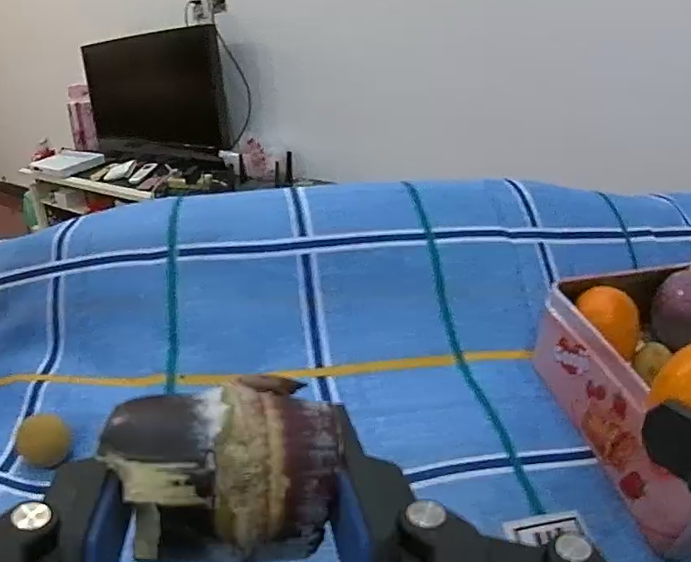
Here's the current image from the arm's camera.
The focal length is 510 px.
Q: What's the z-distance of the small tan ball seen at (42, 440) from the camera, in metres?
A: 0.188
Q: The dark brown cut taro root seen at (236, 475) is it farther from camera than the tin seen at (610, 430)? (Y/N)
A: N
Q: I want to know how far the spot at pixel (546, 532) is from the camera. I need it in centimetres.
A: 17.3
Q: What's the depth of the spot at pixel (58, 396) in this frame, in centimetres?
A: 23.0
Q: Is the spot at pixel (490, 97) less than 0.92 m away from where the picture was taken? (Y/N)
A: N
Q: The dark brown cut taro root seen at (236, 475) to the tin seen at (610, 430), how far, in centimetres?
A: 18.7
